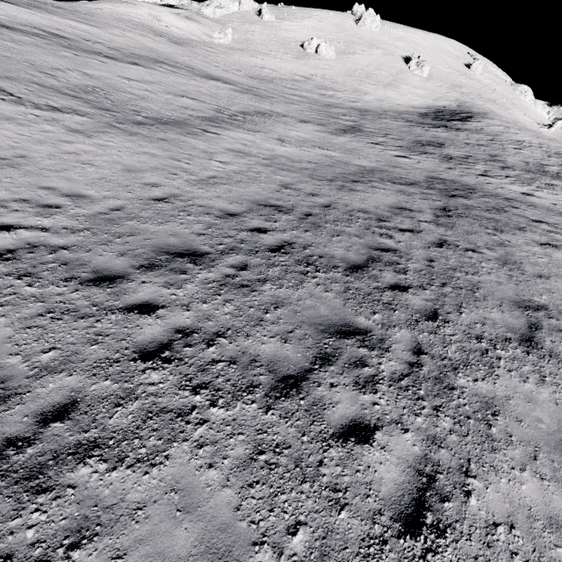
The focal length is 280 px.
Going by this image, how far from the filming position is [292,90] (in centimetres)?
4209

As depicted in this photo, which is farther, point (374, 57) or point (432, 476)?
point (374, 57)

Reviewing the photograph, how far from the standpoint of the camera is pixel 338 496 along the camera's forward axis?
3.36m

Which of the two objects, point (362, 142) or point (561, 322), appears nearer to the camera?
point (561, 322)

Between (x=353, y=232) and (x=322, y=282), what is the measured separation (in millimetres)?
3274

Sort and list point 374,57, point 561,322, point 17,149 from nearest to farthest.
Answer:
point 561,322, point 17,149, point 374,57

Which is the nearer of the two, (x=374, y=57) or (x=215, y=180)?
(x=215, y=180)

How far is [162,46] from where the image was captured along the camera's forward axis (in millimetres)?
38031

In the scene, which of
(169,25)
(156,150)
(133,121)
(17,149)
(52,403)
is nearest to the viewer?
(52,403)

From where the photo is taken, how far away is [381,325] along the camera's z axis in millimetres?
5875

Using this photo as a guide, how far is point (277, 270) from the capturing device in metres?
6.80

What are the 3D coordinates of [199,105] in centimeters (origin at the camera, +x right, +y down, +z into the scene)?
(-552, -1190, 1909)

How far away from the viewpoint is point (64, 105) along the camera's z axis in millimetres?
12672

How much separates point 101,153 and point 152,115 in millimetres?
6375

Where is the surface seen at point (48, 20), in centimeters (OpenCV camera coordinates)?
(-2290, -2567, 2770)

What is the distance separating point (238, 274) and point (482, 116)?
61.9 meters

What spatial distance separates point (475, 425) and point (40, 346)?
22.2 feet

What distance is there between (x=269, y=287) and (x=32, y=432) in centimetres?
428

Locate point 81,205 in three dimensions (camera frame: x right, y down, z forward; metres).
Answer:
(-5.32, -2.00, 7.49)

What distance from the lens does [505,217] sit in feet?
42.8

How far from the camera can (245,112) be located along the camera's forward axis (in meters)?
21.0

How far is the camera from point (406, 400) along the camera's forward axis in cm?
455

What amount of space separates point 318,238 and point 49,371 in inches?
267
